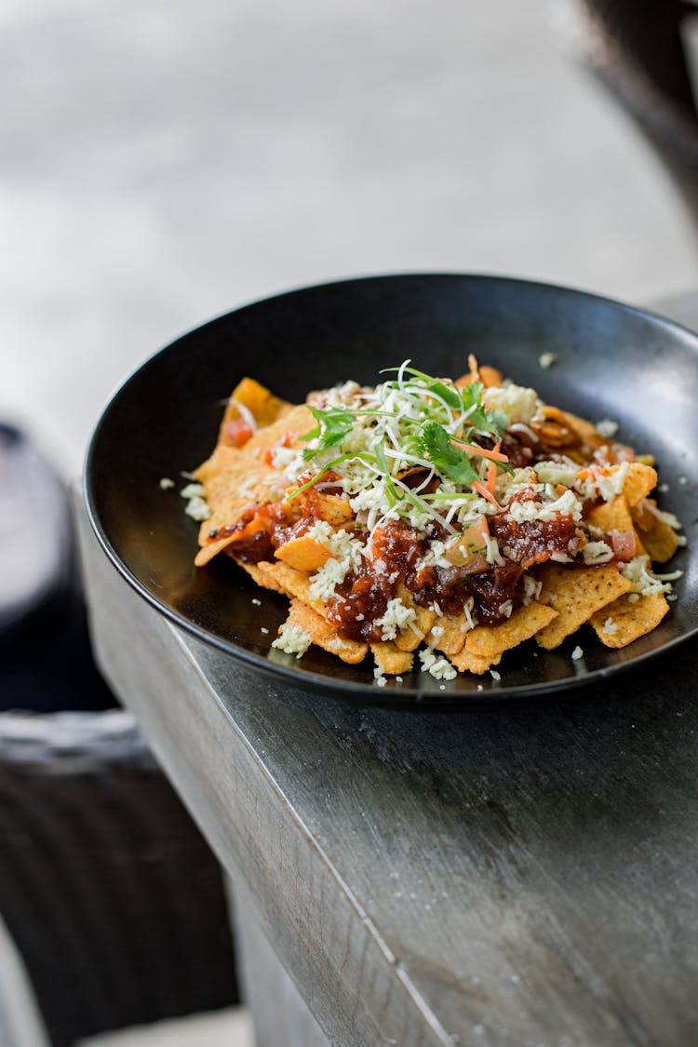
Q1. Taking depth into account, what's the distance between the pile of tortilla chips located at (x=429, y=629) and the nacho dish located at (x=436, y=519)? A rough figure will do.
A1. I'd say 4 centimeters.

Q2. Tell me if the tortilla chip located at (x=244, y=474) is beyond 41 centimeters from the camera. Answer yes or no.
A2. Yes.

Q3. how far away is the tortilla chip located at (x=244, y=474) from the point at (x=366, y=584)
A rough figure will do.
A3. It's about 9 centimeters.

